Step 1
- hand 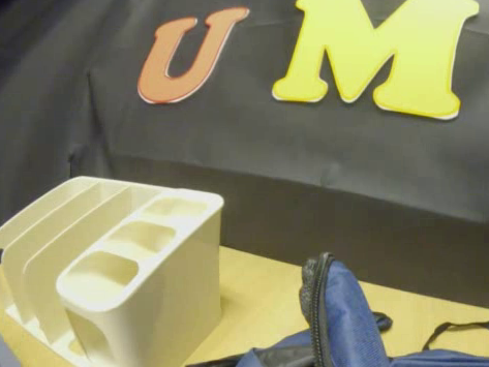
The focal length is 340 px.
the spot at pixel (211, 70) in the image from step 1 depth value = 73.7 cm
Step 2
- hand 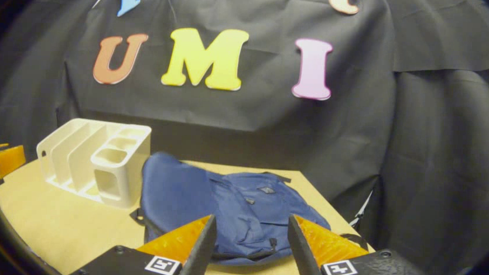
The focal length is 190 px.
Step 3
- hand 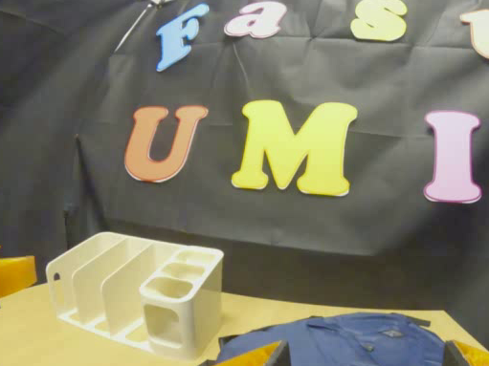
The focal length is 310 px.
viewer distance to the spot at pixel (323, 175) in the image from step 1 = 59.3 cm
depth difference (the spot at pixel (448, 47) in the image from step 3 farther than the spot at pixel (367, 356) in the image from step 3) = 41.5 cm
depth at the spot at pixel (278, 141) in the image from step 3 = 91.7 cm
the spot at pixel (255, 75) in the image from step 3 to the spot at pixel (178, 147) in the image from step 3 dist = 36.7 cm
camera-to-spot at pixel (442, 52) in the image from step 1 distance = 46.7 cm
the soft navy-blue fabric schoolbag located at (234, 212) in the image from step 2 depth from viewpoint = 29.8 cm
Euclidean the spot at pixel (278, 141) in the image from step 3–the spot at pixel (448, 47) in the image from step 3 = 65.4 cm
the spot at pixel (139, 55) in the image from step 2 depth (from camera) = 70.4 cm
